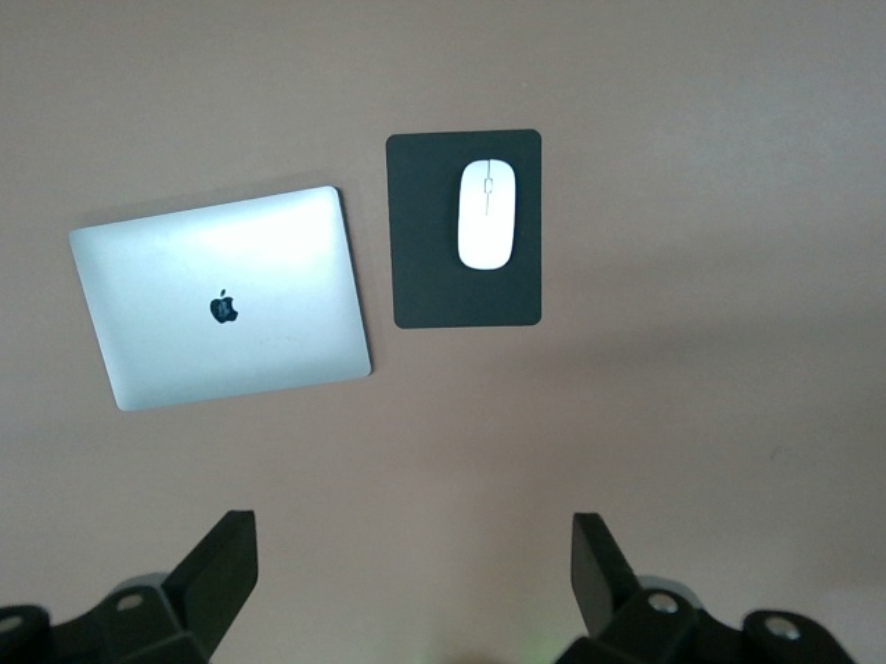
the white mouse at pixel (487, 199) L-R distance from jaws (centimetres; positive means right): 5.2
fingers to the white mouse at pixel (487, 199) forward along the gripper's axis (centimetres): 40.9
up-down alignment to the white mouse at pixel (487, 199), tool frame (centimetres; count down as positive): -17.0
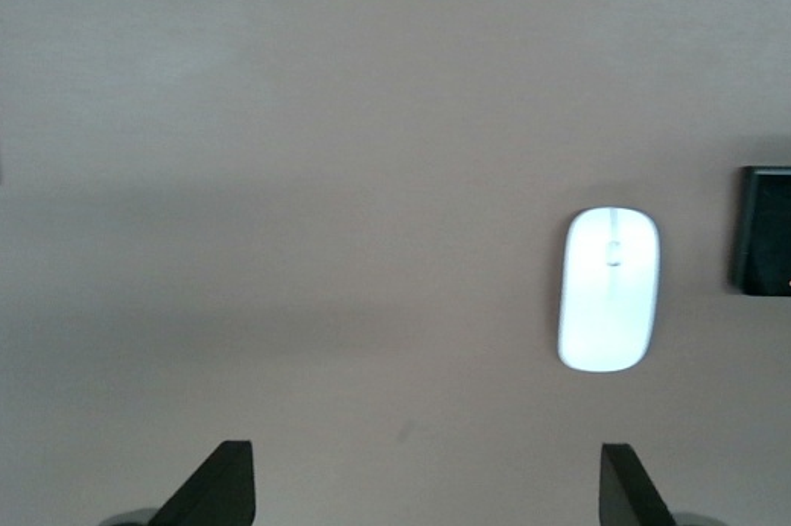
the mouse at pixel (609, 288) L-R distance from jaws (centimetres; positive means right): 10.1
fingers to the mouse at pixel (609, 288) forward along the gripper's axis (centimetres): 20.9
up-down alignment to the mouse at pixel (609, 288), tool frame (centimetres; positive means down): -2.2
